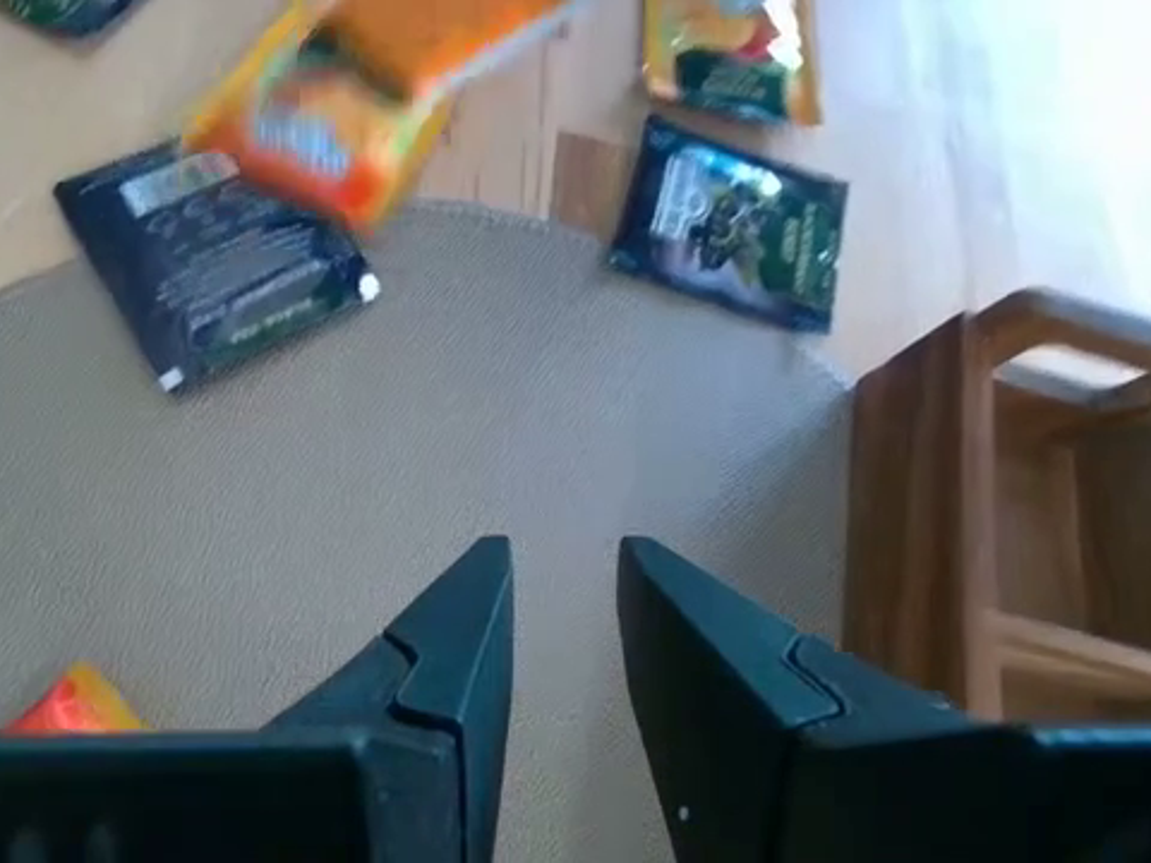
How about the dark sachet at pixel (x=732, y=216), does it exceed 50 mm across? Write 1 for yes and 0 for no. 1
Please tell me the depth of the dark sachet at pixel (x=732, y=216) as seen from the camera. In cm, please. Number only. 25.8
